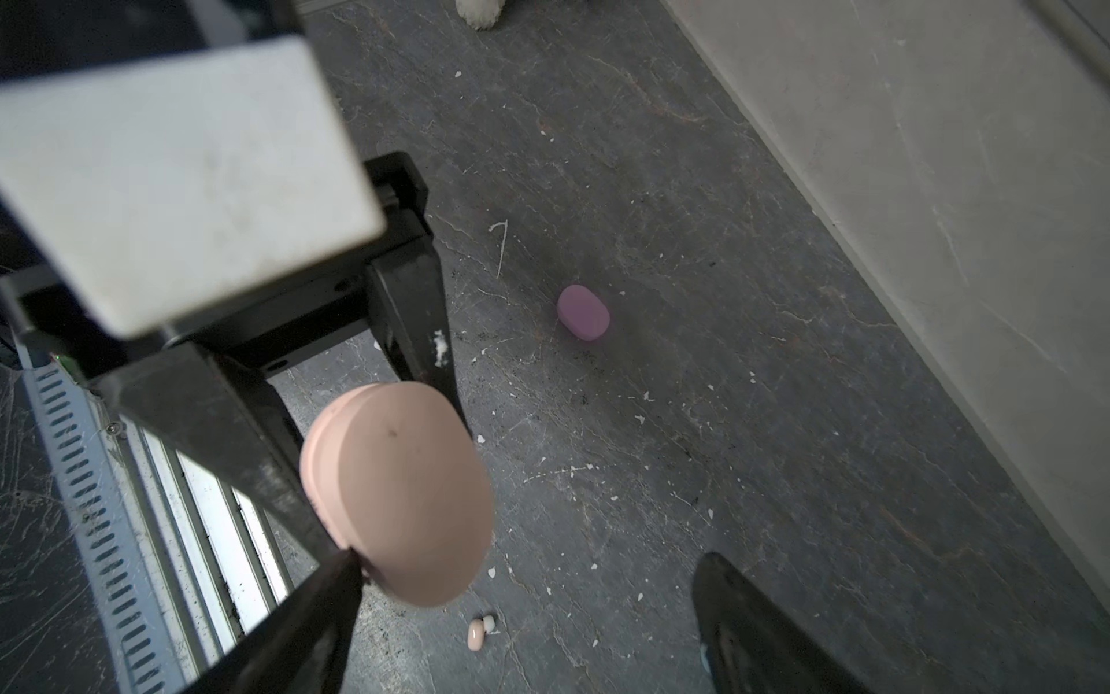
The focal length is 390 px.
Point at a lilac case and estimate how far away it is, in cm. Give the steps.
Pixel: (584, 313)
Edge pixels: (561, 291), (603, 334)
Apparent size = √((603 - 561)² + (334 - 291)²) = 60 px
Actual size ≈ 6.1 cm
Distance = focal length · actual size / apparent size = 390 · 6.1 / 60 = 39.6 cm
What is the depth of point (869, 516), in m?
0.418
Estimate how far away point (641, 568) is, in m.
0.375
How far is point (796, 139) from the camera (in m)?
0.509
